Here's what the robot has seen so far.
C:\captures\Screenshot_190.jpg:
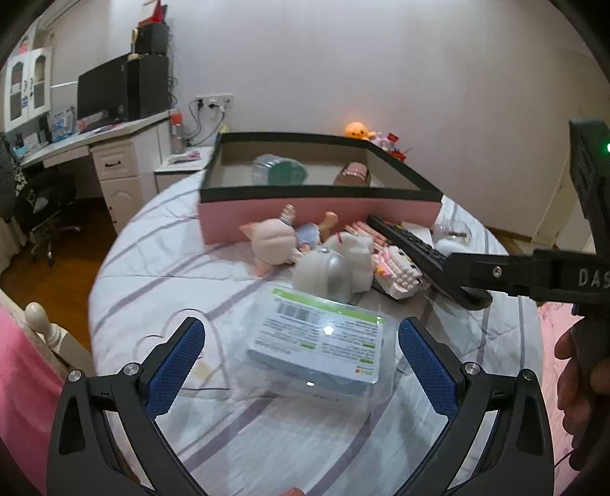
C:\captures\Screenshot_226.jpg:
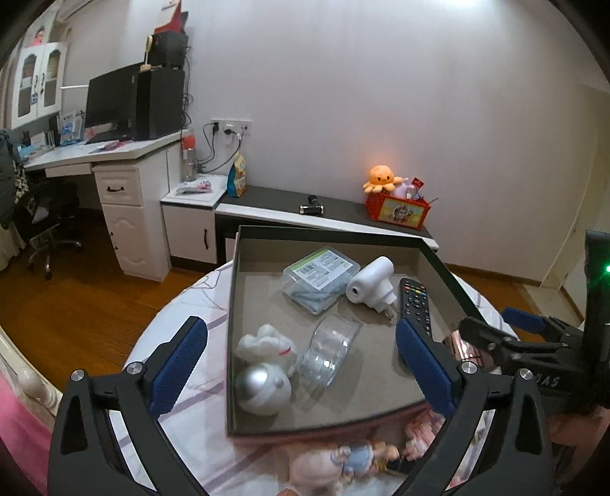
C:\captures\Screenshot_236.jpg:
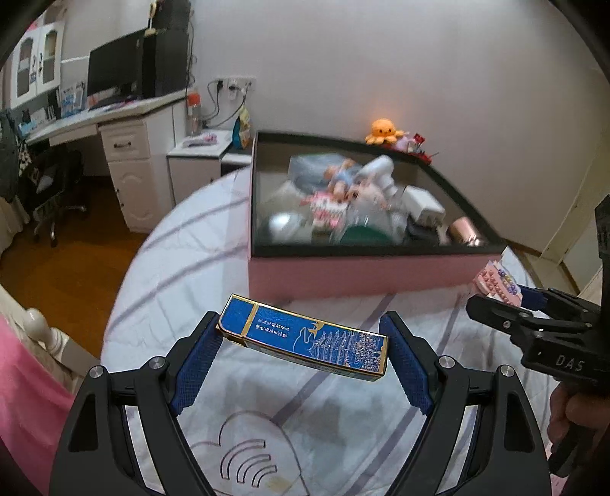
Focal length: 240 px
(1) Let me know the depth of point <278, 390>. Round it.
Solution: 13 cm
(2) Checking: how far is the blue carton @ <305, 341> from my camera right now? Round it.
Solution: 10 cm
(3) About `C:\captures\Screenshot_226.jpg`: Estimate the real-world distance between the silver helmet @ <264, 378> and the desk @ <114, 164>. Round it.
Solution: 107 cm
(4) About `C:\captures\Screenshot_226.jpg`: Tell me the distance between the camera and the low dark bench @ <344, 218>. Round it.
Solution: 117 cm
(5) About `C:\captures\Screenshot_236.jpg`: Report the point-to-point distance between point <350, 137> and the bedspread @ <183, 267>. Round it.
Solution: 136 cm
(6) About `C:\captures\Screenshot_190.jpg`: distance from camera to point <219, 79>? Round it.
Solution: 107 cm
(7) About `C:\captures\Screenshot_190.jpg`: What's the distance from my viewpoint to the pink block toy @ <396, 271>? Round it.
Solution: 16 cm
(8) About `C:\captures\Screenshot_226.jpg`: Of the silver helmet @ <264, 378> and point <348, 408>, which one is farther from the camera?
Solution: point <348, 408>
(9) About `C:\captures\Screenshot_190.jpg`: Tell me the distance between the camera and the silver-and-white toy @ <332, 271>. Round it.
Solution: 15 cm
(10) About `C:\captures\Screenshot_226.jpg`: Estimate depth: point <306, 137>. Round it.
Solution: 119 cm
